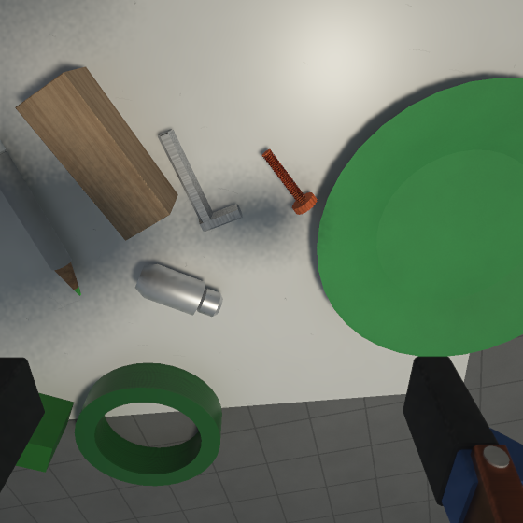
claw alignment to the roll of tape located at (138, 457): left: 8.5 cm, down: 21.0 cm
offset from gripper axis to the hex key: left: 2.6 cm, up: 0.9 cm
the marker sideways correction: left: 11.5 cm
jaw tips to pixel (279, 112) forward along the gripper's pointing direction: 15.1 cm
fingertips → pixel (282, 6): 17.9 cm
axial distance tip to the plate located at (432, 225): 14.9 cm
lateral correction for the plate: right
